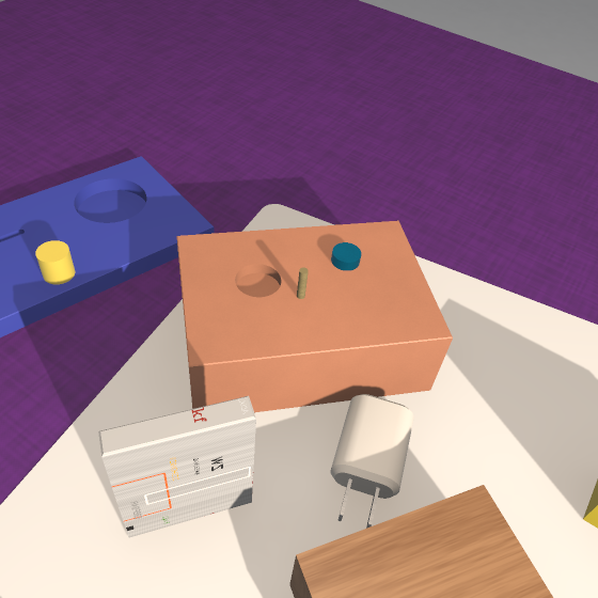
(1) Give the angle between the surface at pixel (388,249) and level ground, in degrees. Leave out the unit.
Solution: 0
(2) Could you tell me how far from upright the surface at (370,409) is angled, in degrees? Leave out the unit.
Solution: 89
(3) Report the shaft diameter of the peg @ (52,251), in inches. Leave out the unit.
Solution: 0.7
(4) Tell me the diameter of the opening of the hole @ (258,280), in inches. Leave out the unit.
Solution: 0.9
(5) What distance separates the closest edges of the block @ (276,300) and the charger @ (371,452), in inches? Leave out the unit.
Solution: 0.2
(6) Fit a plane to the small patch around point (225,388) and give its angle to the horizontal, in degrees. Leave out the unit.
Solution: 90
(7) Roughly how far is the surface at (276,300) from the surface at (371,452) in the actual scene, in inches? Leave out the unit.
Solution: 3.3
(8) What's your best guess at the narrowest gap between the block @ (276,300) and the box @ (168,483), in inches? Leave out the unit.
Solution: 1.4
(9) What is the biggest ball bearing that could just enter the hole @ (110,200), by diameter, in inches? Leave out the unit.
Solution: 1.8
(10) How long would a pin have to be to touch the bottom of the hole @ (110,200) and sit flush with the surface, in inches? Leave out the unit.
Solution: 0.4
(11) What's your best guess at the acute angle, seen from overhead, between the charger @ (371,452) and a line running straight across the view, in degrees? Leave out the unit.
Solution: 73
